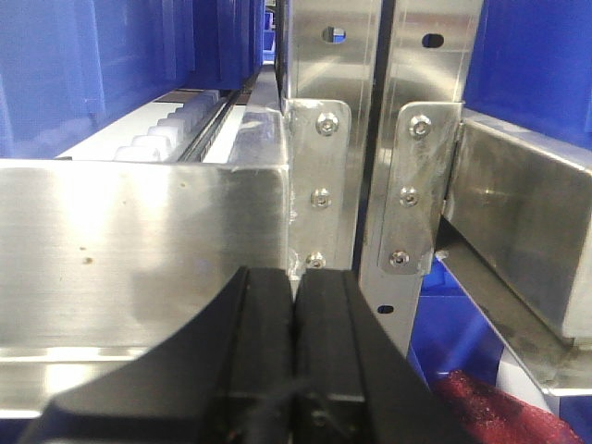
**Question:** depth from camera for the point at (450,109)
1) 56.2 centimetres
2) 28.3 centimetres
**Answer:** 2

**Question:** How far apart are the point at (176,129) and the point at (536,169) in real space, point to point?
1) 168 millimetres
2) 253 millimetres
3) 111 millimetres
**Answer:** 2

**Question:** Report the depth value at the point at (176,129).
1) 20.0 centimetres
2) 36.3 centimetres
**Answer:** 2

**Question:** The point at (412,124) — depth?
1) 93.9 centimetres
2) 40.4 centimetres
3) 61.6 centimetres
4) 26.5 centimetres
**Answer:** 4

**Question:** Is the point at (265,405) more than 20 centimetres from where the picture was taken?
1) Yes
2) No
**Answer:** 2

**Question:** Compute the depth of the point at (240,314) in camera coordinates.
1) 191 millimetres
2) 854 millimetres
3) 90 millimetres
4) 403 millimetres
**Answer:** 3

